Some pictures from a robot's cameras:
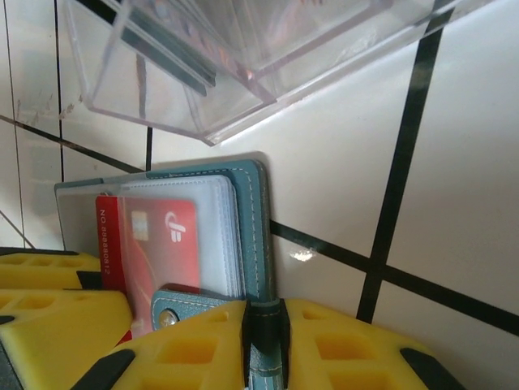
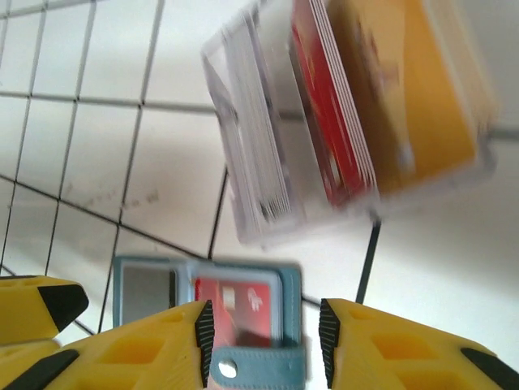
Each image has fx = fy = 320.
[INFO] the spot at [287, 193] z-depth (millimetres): 128
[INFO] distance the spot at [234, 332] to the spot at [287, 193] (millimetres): 103
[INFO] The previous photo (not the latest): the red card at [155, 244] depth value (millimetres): 117
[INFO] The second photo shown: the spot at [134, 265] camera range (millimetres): 237
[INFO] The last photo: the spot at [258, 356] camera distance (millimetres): 175
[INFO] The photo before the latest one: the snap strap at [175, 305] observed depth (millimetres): 110
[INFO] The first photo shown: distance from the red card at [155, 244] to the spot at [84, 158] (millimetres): 92
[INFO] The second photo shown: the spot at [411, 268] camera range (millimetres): 152
